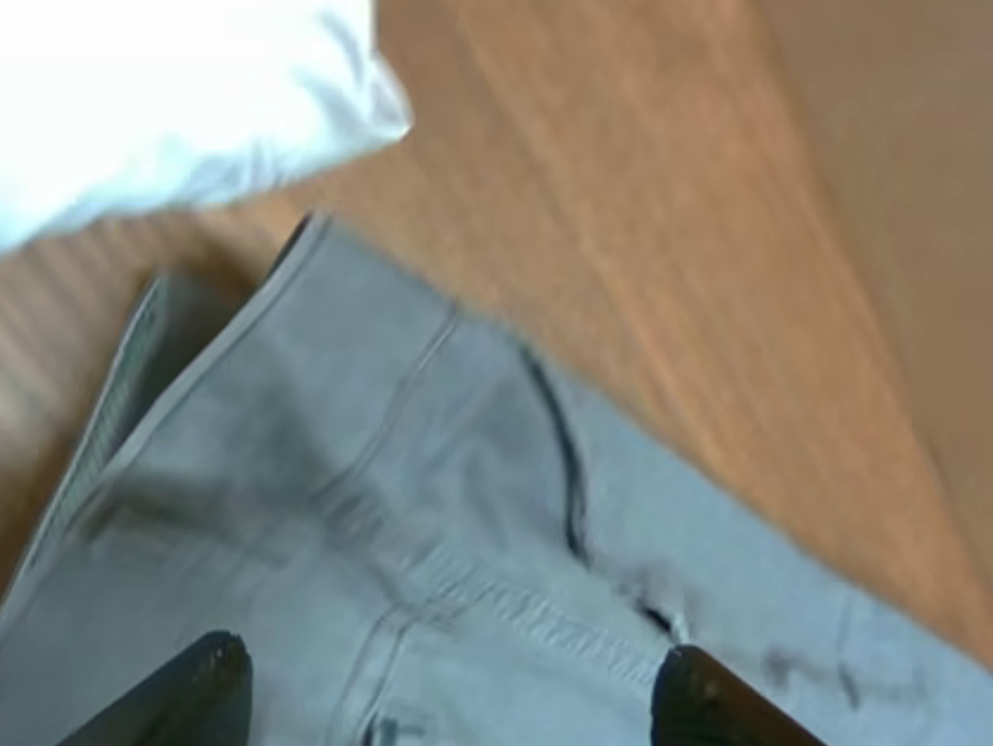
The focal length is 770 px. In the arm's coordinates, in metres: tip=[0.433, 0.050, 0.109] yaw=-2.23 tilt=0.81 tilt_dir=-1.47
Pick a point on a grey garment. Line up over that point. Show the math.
Grey garment: at (378, 500)
Going straight down, the gripper lands at: (169, 566)
Gap right in the image ≈ 0.057 m
Gap up in the image ≈ 0.015 m
Image right, in the arm's axes = (cos(yaw), sin(yaw)) = (cos(-2.23), sin(-2.23)) = (-0.612, -0.790)
Image up, in the arm's axes = (-sin(yaw), cos(yaw)) = (0.790, -0.612)
Move = gap right × image right + gap up × image up = 0.057 × (-0.612, -0.790) + 0.015 × (0.790, -0.612) = (-0.023, -0.054) m
Goal = tip + move = (0.433, 0.050) + (-0.023, -0.054) = (0.410, -0.004) m
Length of the move = √((-0.023)² + (-0.054)²) = 0.059 m
Already lined up (within 0.02 m)? 0.059 ≥ 0.02, so no
